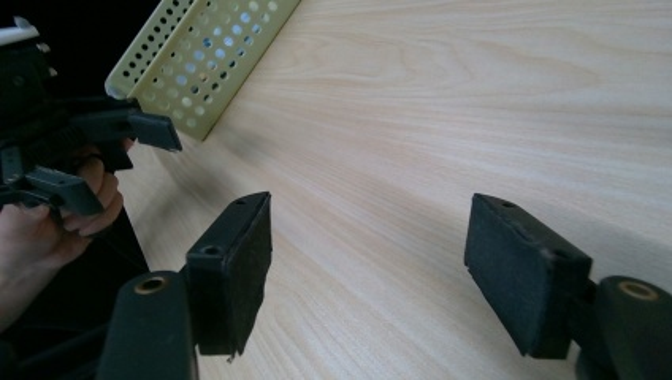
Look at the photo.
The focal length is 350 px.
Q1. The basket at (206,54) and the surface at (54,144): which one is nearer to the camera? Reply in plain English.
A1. Between the basket at (206,54) and the surface at (54,144), the one that comes first in depth is the surface at (54,144).

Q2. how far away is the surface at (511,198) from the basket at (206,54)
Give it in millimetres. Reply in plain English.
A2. The basket at (206,54) and the surface at (511,198) are 315 millimetres apart.

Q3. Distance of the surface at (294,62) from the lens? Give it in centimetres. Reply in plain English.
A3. The surface at (294,62) lies at roughly 32.2 centimetres from the camera.

